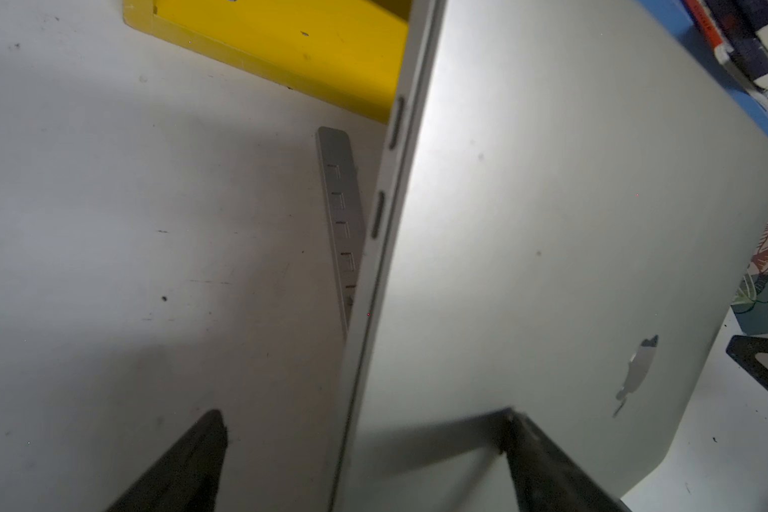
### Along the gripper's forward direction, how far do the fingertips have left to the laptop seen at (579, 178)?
The remaining forward travel before the fingers are even with the laptop seen at (579, 178) is 1.8 centimetres.

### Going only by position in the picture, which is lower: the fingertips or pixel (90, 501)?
Pixel (90, 501) is lower in the picture.

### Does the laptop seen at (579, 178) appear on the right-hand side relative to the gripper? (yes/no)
yes

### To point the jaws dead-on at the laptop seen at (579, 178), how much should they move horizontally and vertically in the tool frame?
The sideways and vertical offset from the gripper's axis to the laptop seen at (579, 178) is 5.2 centimetres to the right and 6.2 centimetres up.

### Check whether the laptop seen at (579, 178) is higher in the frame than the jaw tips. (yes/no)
Yes.

